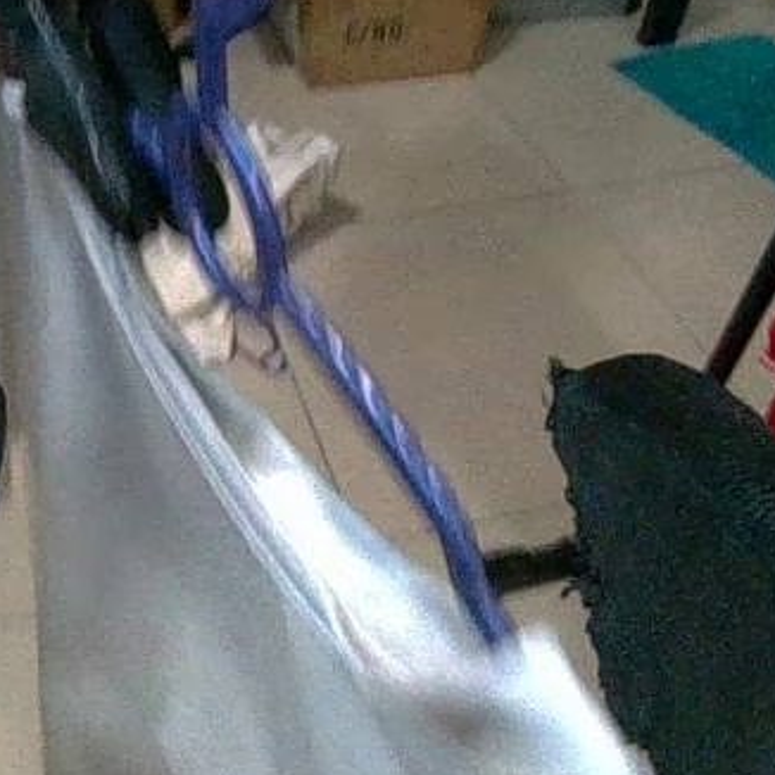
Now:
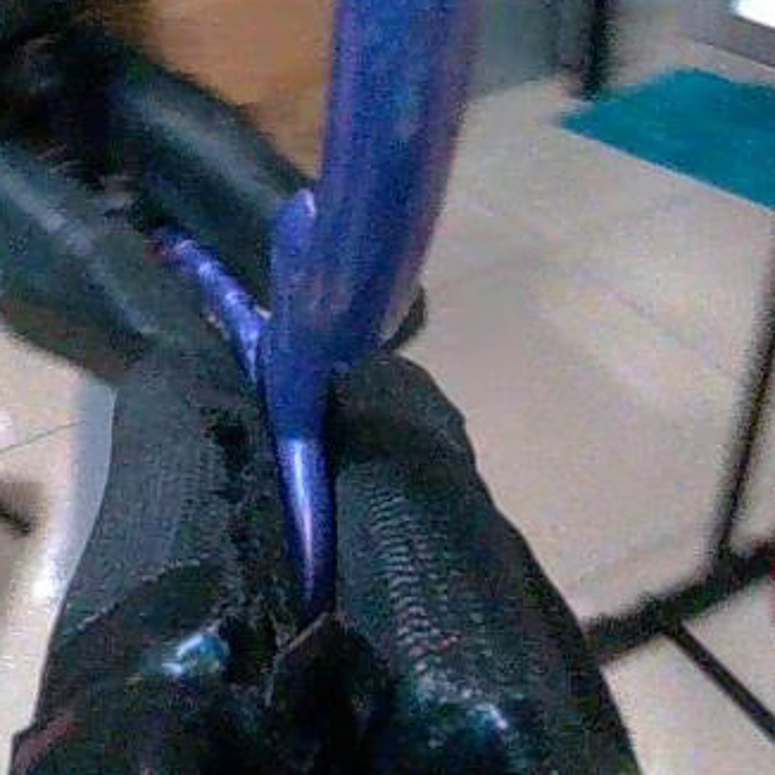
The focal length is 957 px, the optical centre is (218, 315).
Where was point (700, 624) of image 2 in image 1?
hidden
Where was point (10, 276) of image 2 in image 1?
moved
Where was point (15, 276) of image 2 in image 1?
moved
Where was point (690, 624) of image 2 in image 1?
hidden
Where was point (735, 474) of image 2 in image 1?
hidden
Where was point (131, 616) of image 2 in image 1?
on the gripper
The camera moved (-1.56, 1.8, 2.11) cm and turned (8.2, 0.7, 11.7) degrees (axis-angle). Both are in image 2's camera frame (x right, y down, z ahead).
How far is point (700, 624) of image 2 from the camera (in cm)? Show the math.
Same point in image 1: hidden, so can't triangulate
Depth ≈ 93.5 cm
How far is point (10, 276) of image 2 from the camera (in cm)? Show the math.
Same point in image 1: it moved, so can't triangulate
Depth ≈ 13.2 cm
